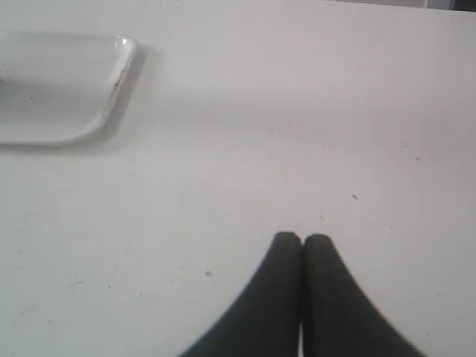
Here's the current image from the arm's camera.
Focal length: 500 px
Input: Compute the lateral displacement of the white tray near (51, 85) from the center of the fingertips. Answer in centimetres.
Output: left by 22.4
Input: How much does the wrist need to advance for the fingertips to be even with the white tray (centimetres)?
Output: 34.5
